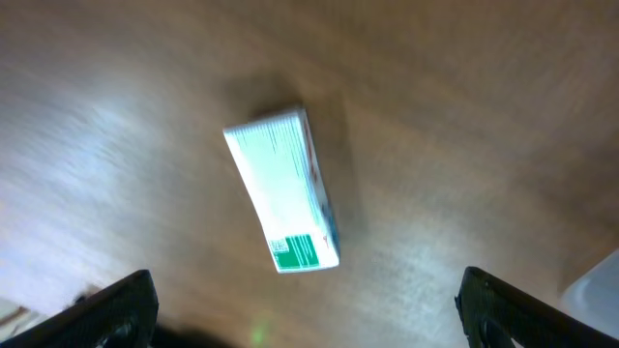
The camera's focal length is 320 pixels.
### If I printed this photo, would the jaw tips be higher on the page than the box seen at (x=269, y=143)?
No.

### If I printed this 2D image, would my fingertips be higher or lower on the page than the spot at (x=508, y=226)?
In the 2D image, the fingertips appear lower than the spot at (x=508, y=226).

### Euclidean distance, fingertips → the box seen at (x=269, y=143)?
That's about 0.122 metres.

